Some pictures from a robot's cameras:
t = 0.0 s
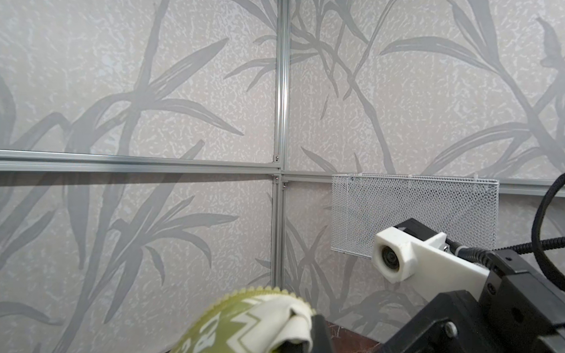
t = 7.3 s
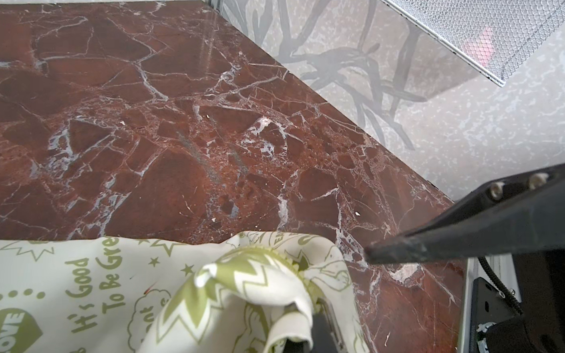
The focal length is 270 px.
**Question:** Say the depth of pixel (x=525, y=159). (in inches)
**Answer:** Approximately 18.1 in

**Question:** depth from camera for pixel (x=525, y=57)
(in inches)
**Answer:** Approximately 12.8 in

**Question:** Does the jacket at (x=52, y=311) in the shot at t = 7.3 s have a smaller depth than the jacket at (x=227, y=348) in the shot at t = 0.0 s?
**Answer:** Nope

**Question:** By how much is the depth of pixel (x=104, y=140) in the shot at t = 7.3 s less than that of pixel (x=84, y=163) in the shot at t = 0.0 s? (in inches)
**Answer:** 7.6 in

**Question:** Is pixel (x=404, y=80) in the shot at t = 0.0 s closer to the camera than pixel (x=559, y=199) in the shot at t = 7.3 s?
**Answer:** Nope

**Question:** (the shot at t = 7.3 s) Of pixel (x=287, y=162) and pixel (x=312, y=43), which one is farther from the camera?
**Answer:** Pixel (x=312, y=43)

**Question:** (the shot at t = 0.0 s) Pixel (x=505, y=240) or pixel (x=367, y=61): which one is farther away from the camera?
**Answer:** Pixel (x=367, y=61)

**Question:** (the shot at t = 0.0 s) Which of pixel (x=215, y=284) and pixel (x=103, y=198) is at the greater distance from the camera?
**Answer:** Pixel (x=215, y=284)

